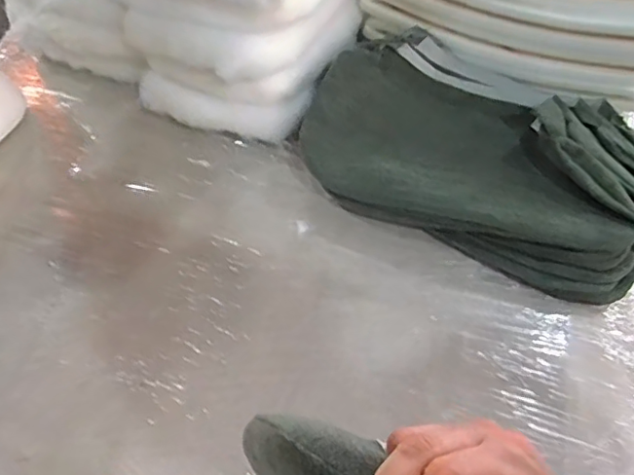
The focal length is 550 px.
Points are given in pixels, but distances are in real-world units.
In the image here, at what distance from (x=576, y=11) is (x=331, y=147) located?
1.269 ft

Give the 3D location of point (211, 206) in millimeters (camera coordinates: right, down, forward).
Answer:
(-137, -40, 758)

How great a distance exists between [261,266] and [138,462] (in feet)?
0.836

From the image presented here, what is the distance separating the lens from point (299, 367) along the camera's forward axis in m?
0.640

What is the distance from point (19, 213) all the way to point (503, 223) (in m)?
0.617

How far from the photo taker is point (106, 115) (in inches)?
33.17

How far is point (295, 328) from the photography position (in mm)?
663

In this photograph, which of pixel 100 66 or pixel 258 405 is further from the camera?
pixel 100 66

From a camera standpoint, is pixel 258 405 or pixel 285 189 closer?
pixel 258 405

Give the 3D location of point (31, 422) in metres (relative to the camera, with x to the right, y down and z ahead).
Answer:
(-0.295, 0.195, 0.614)

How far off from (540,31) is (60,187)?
700 mm

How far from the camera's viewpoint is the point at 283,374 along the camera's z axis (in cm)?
63.7

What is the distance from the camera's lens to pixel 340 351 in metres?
0.646

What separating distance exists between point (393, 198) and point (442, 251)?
0.096 m

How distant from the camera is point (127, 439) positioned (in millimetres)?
604

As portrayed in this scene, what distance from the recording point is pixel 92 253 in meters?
0.731

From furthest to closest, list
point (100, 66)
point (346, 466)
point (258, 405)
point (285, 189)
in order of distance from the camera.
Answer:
point (100, 66)
point (285, 189)
point (258, 405)
point (346, 466)

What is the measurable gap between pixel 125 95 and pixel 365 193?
1.327 feet

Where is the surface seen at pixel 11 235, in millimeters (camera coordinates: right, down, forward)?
(-380, -2, 746)

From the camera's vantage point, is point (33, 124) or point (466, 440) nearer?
point (466, 440)

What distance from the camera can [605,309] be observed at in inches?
26.04

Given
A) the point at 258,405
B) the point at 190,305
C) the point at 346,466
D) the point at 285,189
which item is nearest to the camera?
the point at 346,466

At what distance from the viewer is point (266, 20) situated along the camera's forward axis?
0.662 m
